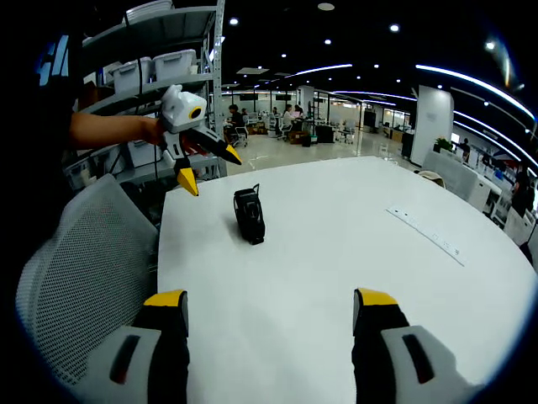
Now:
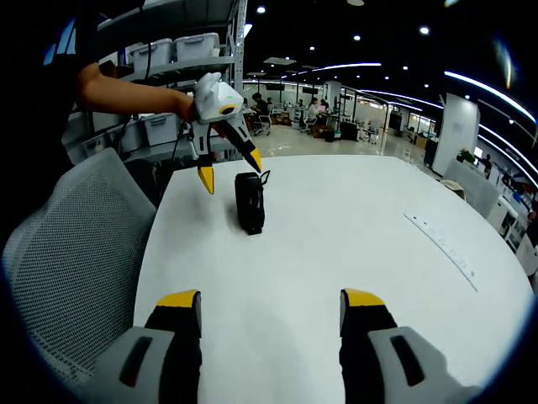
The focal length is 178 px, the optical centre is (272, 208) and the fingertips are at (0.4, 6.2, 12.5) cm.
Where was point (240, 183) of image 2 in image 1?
[240, 199]
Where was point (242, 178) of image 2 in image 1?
[241, 195]
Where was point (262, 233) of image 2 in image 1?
[264, 242]
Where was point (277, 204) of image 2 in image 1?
[273, 214]
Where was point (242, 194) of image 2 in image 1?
[243, 209]
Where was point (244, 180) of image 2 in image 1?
[243, 197]
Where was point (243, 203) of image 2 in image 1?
[245, 217]
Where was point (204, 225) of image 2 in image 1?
[208, 240]
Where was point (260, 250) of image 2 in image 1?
[264, 259]
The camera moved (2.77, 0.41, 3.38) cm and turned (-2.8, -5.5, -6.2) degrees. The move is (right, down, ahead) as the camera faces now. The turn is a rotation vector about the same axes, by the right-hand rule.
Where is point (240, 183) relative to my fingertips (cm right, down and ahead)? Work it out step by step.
In image 1: (240, 199)
Lens distortion: small
With the camera's turn undone = (240, 199) rotated by (2.8, 5.5, 6.2) degrees = (259, 188)
Parallax in x = 259 − 240 = 19 px
Pixels from centre = 259 − 272 = -13 px
Depth = (focal length × move right − pixels from centre × move ahead) ÷ parallax = (178 × 2.77 − (-13) × 3.38) ÷ 19 = (493.06 − (-43.94)) ÷ 19 = 537 ÷ 19 = 28.3 cm
Right of the camera = (x − centre x) × depth ÷ focal length = (240 − 272) × 28.3 ÷ 178 = -5.1 cm
Down from the camera = (y − centre y) × depth ÷ focal length = (183 − 208) × 28.3 ÷ 178 = -4.0 cm
Offset = (right, down, depth) − fingertips = (-5.1, -4.0, 28.3) − (0.4, 6.2, 12.5) = (-5.5, -10.2, 15.8) cm
If I closed now, would that point be between the fingertips? no
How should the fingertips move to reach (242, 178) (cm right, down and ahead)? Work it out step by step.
In image 1: (241, 195)
Lens distortion: small
With the camera's turn undone = (241, 195) rotated by (2.8, 5.5, 6.2) degrees = (260, 184)
Parallax in x = 260 − 242 = 18 px
Pixels from centre = 260 − 272 = -12 px
Depth = (focal length × move right − pixels from centre × move ahead) ÷ parallax = (178 × 2.77 − (-12) × 3.38) ÷ 18 = (493.06 − (-40.56)) ÷ 18 = 533.62 ÷ 18 = 29.6 cm
Right of the camera = (x − centre x) × depth ÷ focal length = (242 − 272) × 29.6 ÷ 178 = -5.0 cm
Down from the camera = (y − centre y) × depth ÷ focal length = (178 − 208) × 29.6 ÷ 178 = -5.0 cm
Offset = (right, down, depth) − fingertips = (-5.0, -5.0, 29.6) − (0.4, 6.2, 12.5) = (-5.4, -11.2, 17.1) cm
If I closed now, would that point be between the fingertips? no
